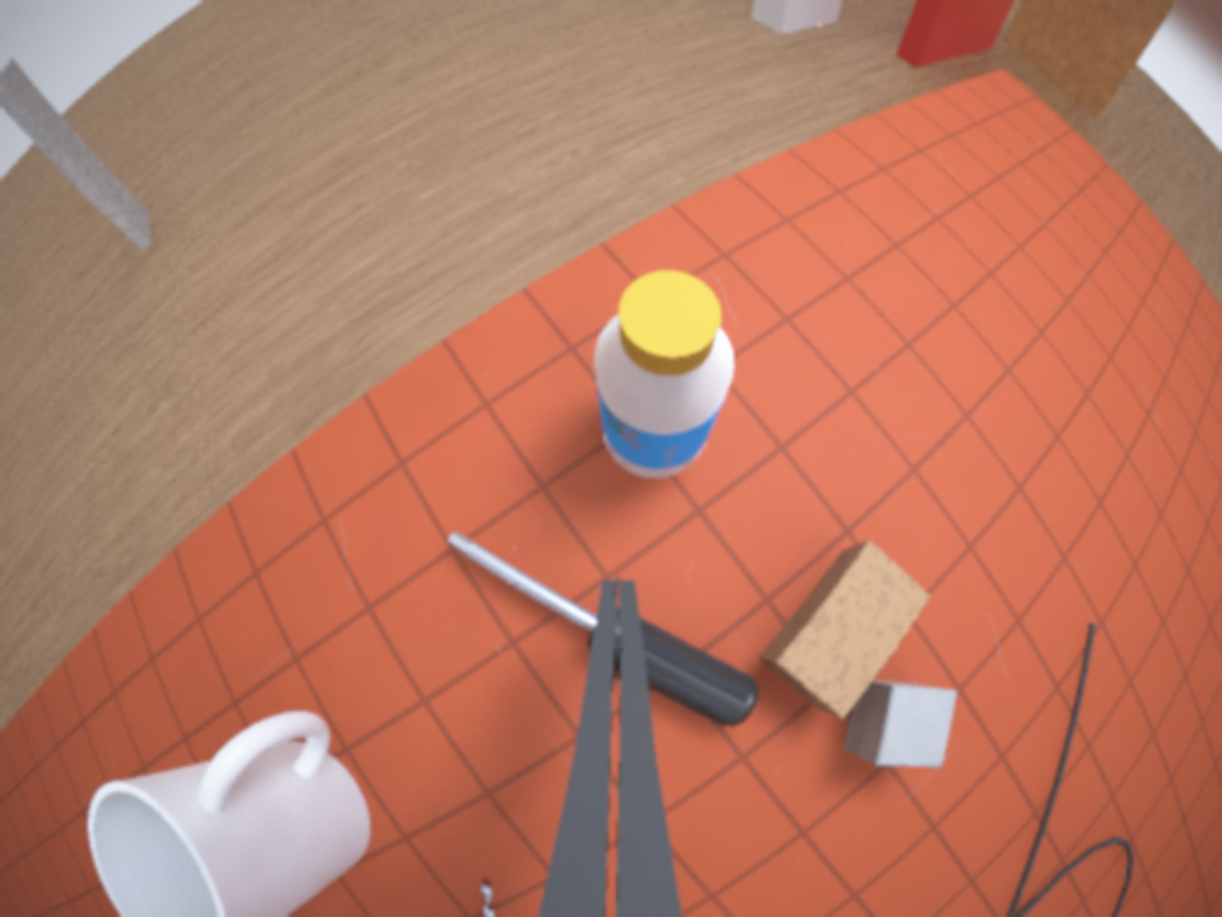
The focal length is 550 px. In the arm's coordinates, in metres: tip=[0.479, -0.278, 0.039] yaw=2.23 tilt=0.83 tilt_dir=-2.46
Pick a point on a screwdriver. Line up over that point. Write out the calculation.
Screwdriver: pixel (662, 650)
Where the gripper would land if it went straight down: (621, 601)
Offset right in the image ≈ 0.017 m
Offset up in the image ≈ -0.020 m
Image right, in the arm's axes = (cos(yaw), sin(yaw)) = (cos(2.23), sin(2.23)) = (-0.612, 0.790)
Image up, in the arm's axes = (-sin(yaw), cos(yaw)) = (-0.790, -0.612)
Move = offset right × image right + offset up × image up = 0.017 × (-0.612, 0.790) + (-0.020) × (-0.790, -0.612) = (0.005, 0.026) m
Goal = tip + move = (0.479, -0.278) + (0.005, 0.026) = (0.484, -0.252) m
Length of the move = √(0.005² + 0.026²) = 0.026 m
Lined up before moving (within 0.02 m)? 0.026 ≥ 0.02, so no
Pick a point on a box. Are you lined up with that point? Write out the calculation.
Box: pixel (846, 629)
Where the gripper would land if it went straight down: (621, 601)
Offset right in the image ≈ 0.088 m
Offset up in the image ≈ -0.014 m
Image right, in the arm's axes = (cos(yaw), sin(yaw)) = (cos(2.23), sin(2.23)) = (-0.612, 0.790)
Image up, in the arm's axes = (-sin(yaw), cos(yaw)) = (-0.790, -0.612)
Move = offset right × image right + offset up × image up = 0.088 × (-0.612, 0.790) + (-0.014) × (-0.790, -0.612) = (-0.043, 0.078) m
Goal = tip + move = (0.479, -0.278) + (-0.043, 0.078) = (0.436, -0.200) m
Length of the move = √((-0.043)² + 0.078²) = 0.089 m
Lined up (within 0.02 m)? 0.089 ≥ 0.02, so no
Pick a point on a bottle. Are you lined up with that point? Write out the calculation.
Bottle: pixel (662, 373)
Where the gripper would land if it went straight down: (621, 601)
Offset right in the image ≈ 0.013 m
Offset up in the image ≈ 0.064 m
Image right, in the arm's axes = (cos(yaw), sin(yaw)) = (cos(2.23), sin(2.23)) = (-0.612, 0.790)
Image up, in the arm's axes = (-sin(yaw), cos(yaw)) = (-0.790, -0.612)
Move = offset right × image right + offset up × image up = 0.013 × (-0.612, 0.790) + 0.064 × (-0.790, -0.612) = (-0.059, -0.029) m
Goal = tip + move = (0.479, -0.278) + (-0.059, -0.029) = (0.420, -0.307) m
Length of the move = √((-0.059)² + (-0.029)²) = 0.066 m
Lined up (within 0.02 m)? 0.066 ≥ 0.02, so no
